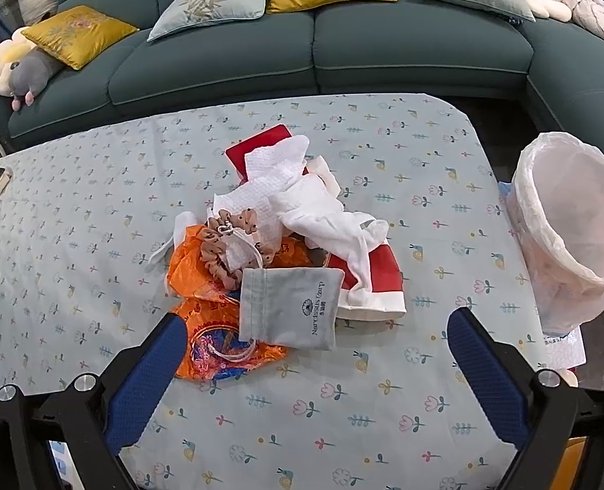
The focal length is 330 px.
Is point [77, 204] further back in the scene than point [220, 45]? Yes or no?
no
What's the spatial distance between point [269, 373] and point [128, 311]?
approx. 18.7 cm
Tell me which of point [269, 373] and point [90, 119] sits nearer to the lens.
point [269, 373]
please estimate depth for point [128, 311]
approx. 34.4 cm
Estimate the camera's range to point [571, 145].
approx. 35.1 cm
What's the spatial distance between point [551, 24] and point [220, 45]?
approx. 119.2 cm
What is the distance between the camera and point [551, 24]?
approx. 72.7 cm
